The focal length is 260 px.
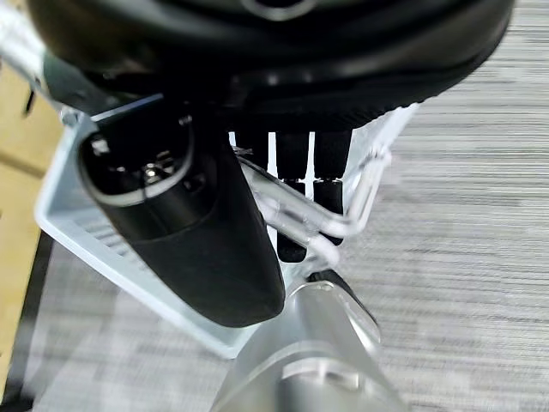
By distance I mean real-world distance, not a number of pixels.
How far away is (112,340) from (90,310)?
0.103 meters

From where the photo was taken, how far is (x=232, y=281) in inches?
2.76

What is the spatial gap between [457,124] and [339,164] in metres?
0.798

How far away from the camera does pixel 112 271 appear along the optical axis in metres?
0.306

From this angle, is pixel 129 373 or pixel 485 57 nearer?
pixel 485 57

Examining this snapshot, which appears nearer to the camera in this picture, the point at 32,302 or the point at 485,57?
the point at 485,57

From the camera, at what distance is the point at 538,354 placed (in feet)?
1.807

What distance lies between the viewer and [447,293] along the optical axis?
1.982ft

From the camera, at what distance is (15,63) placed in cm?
16.8

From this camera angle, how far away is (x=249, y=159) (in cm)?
11.0

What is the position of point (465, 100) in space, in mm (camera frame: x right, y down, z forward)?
(537, -318, 730)

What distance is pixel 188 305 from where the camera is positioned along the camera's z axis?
76 millimetres

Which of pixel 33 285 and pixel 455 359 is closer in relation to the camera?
pixel 455 359

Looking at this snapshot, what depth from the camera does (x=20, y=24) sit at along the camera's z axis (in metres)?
0.157

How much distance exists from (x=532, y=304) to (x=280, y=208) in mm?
773

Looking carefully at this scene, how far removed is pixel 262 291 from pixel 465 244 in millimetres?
722

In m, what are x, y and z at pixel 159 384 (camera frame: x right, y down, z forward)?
(-0.270, 0.403, 0.618)
